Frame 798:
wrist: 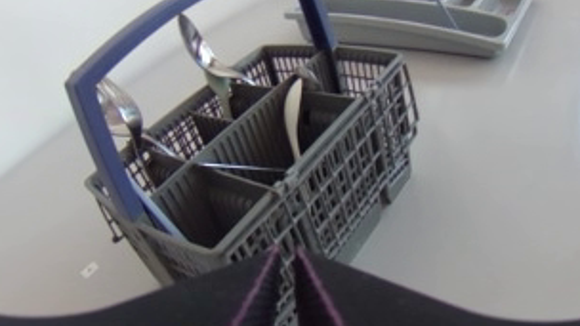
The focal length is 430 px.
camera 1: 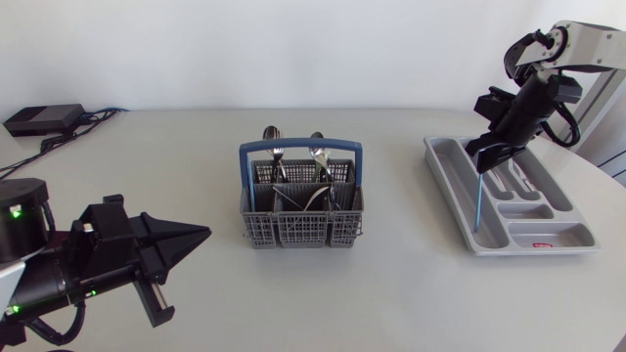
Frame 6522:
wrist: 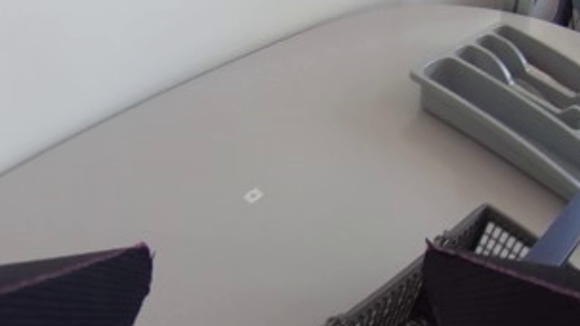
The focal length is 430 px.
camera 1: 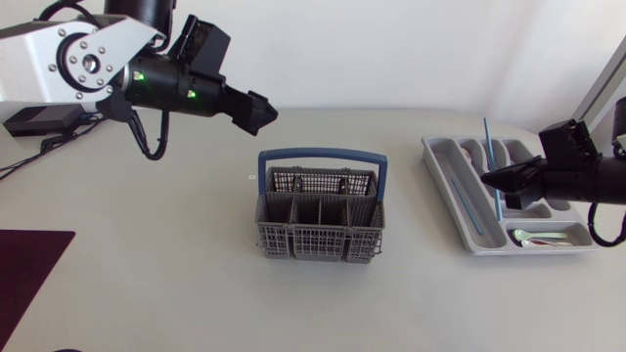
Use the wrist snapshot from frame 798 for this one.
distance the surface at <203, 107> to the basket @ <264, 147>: 8 cm.
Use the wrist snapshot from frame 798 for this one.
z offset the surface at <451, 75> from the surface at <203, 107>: 15 cm.
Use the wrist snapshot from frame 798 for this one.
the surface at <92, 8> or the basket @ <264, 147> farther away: The surface at <92, 8>.
